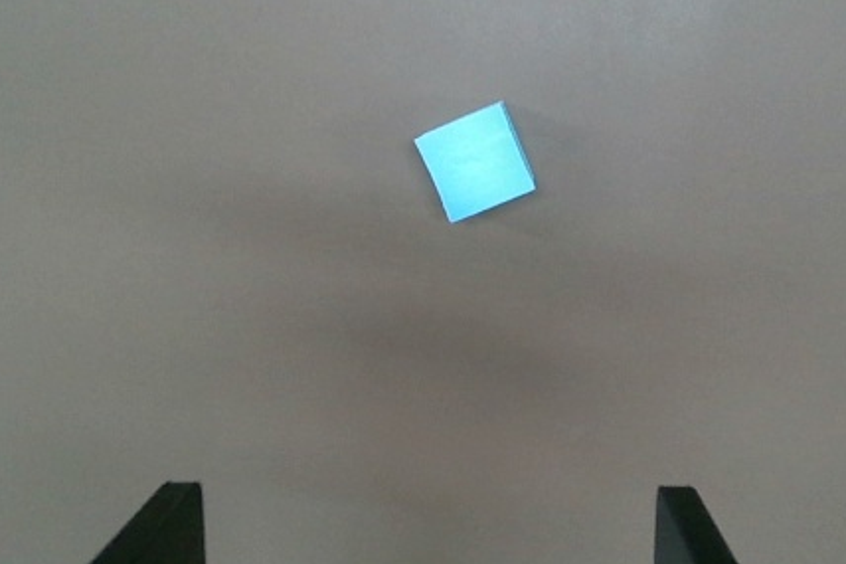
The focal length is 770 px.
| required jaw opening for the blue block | 6.2 centimeters |
